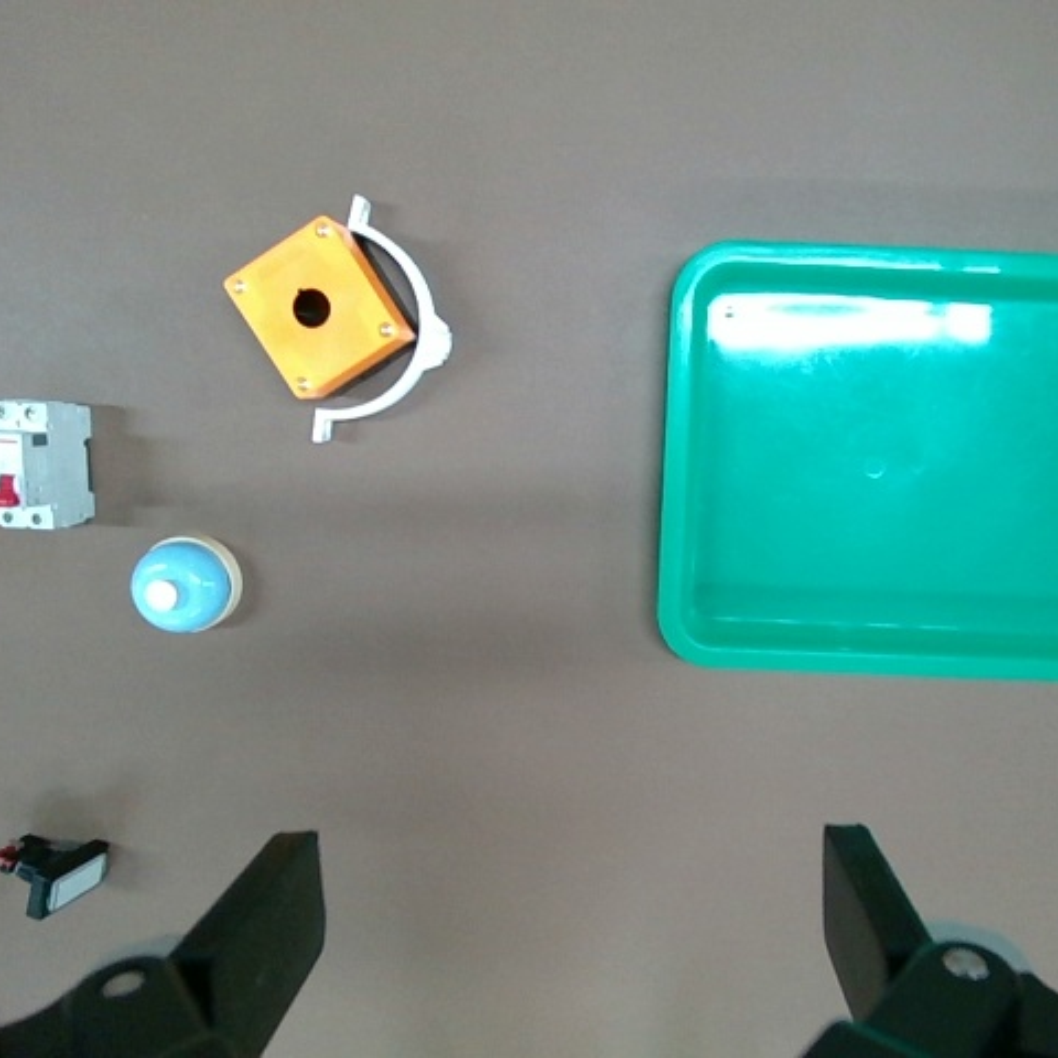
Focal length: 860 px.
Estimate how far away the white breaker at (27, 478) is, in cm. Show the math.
Real span ≈ 7.6 cm
Edges: (27, 400), (27, 527)
Span in the image = 527 − 400 = 127 px
Depth = focal length × real span / span in the image = 860 × 7.6 / 127 = 51.5 cm
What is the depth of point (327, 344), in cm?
47.7
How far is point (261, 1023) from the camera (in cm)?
12.5
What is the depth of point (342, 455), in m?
0.549
